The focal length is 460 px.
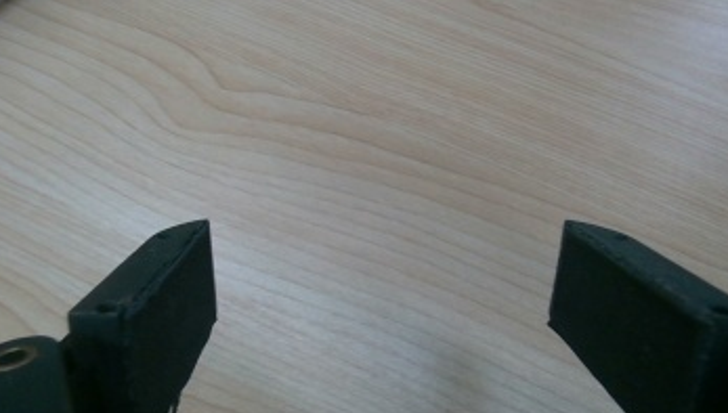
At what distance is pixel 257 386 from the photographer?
128 mm

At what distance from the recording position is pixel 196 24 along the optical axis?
0.204 metres

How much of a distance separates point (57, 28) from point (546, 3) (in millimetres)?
228

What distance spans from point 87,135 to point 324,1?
0.399ft

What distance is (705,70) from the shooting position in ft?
0.684

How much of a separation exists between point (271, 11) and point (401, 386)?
173 millimetres

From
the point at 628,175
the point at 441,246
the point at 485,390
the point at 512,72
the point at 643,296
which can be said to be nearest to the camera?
the point at 643,296

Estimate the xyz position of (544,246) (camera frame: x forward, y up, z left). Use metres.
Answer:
(0.158, -0.014, -0.061)

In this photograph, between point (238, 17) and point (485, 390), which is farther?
point (238, 17)

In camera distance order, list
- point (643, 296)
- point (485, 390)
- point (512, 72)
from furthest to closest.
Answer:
point (512, 72) → point (485, 390) → point (643, 296)

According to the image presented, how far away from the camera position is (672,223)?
16.7cm

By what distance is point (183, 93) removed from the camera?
0.182 meters

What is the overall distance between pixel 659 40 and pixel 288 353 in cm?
21.6

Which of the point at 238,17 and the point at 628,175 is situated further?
the point at 238,17

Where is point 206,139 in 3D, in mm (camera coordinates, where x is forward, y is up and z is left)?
(171, 25, 60)

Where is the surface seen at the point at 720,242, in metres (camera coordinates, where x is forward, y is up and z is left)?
(0.164, -0.013, -0.125)

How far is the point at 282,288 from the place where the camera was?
0.143 meters

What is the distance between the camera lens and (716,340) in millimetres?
62

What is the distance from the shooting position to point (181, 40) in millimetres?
198

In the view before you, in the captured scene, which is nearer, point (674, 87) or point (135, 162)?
point (135, 162)

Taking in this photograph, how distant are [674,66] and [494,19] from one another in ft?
0.267

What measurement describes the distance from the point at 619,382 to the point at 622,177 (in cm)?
11.9

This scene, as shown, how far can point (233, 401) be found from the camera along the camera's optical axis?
12.6cm
